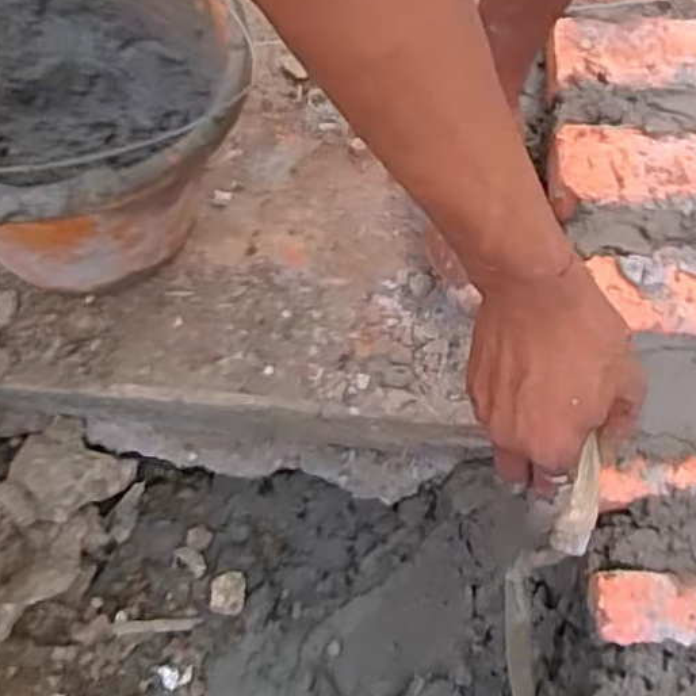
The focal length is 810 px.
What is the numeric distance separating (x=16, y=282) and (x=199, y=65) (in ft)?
0.689

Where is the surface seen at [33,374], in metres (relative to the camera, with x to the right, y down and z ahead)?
(-0.219, 0.018, 0.571)

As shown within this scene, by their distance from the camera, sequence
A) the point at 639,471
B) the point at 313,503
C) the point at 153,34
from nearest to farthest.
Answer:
the point at 639,471 < the point at 153,34 < the point at 313,503

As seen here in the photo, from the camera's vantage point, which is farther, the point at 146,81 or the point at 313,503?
the point at 313,503

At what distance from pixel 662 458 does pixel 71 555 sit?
17.16 inches

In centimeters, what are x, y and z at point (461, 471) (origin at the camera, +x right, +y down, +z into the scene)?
(8.8, 9.6, 63.0)

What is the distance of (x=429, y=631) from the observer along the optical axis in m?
0.607

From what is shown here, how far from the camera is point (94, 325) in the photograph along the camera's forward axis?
592mm

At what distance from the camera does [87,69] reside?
1.925 ft

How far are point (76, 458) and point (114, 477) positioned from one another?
0.032m

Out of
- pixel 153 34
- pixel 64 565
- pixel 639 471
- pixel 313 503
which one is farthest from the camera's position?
pixel 313 503

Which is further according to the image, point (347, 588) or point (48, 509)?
point (347, 588)

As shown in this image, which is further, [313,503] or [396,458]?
[313,503]

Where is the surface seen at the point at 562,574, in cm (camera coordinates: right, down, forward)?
(14.0, 14.8, 53.0)

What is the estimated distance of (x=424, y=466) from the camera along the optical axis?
63.9cm

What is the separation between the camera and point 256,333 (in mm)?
595

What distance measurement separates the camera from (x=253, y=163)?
0.659 m

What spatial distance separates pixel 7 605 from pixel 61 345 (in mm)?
188

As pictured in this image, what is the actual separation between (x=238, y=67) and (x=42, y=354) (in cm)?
24.8

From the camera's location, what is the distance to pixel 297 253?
2.052ft

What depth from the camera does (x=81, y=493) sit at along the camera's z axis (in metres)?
0.624

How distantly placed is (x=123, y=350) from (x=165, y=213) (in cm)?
11.8

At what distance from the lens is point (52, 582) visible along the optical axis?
2.009 ft
